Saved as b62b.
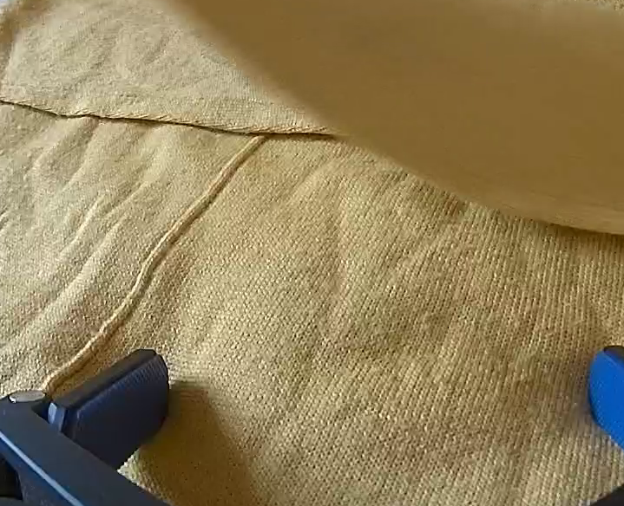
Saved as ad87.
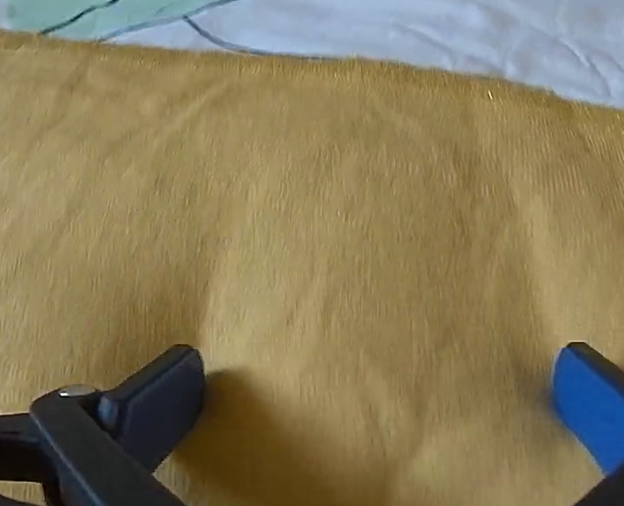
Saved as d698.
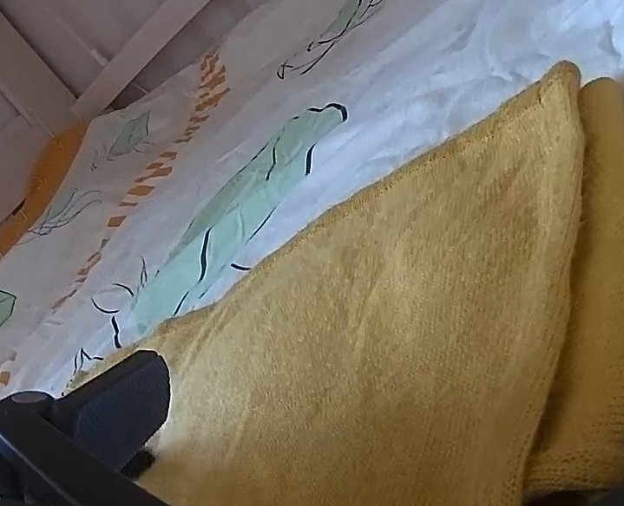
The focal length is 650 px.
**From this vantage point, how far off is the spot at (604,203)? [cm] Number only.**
14.2

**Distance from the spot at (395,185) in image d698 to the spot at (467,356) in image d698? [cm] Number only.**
12.5

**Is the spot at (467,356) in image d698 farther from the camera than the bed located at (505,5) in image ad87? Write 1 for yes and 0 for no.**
0

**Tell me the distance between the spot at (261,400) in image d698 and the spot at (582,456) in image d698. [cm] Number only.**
11.8

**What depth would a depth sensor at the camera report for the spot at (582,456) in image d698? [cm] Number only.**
9.6

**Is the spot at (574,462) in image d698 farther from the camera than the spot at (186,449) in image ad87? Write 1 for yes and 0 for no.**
0

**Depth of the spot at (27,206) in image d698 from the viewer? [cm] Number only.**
130.8

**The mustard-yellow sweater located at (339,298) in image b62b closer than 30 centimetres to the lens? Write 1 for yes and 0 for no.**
1

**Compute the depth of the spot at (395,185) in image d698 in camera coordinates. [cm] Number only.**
25.2

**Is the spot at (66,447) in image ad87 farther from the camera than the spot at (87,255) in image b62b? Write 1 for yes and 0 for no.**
0

